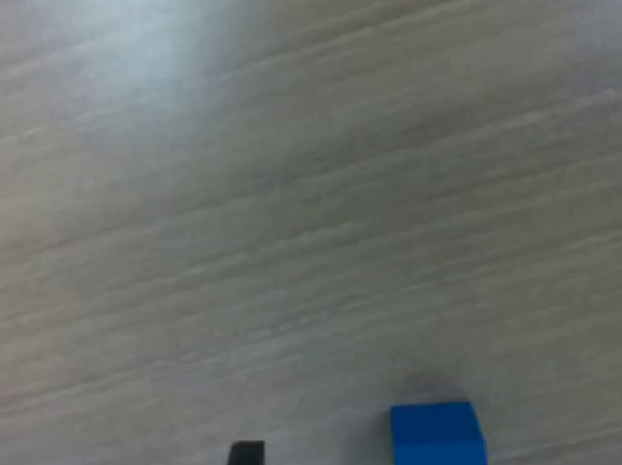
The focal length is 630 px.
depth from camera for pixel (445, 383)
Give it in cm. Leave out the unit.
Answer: 20.1
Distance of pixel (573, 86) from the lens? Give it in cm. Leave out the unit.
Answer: 18.4
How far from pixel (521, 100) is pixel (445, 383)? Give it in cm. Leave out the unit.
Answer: 8.9
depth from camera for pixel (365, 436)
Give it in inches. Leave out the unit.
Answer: 8.1
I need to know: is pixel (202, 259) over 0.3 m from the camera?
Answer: no
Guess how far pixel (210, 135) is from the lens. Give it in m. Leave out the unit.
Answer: 0.193
